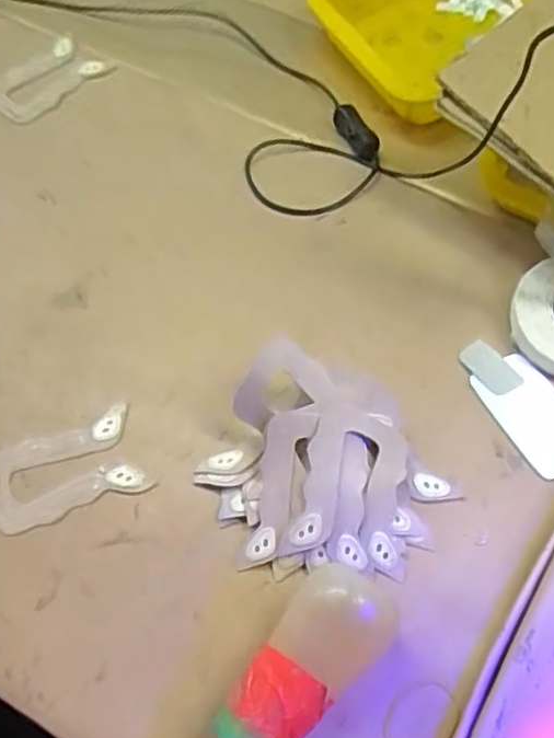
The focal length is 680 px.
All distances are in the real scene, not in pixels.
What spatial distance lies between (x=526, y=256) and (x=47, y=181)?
1.348ft

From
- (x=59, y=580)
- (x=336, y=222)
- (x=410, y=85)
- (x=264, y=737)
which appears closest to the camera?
(x=264, y=737)

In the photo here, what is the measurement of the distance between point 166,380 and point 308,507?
15.6cm

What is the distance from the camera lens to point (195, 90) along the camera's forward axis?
0.727 metres

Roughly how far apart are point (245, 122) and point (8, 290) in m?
0.268

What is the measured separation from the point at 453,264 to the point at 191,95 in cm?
30.6

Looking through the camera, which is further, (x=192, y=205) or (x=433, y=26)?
(x=433, y=26)

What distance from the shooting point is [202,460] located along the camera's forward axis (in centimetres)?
50.1

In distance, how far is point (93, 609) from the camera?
1.439 ft

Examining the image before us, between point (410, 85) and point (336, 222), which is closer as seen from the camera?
point (336, 222)

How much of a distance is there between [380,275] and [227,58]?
1.045 ft

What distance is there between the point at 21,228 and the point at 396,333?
12.87 inches

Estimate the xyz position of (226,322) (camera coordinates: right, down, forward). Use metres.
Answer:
(-0.040, -0.031, 0.572)

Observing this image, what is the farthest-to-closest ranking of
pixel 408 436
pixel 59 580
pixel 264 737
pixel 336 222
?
pixel 336 222
pixel 408 436
pixel 59 580
pixel 264 737

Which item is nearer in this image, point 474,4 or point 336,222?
point 336,222

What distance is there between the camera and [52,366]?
0.553m

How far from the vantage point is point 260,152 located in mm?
662

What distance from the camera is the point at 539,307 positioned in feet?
1.764

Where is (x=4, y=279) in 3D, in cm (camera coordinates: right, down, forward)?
(-22.1, -6.4, 59.9)

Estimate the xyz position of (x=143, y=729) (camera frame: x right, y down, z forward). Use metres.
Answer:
(-0.085, 0.227, 0.395)

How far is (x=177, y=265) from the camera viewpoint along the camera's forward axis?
0.597 m

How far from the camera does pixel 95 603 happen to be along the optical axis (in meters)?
0.441

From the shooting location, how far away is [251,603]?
44.0cm
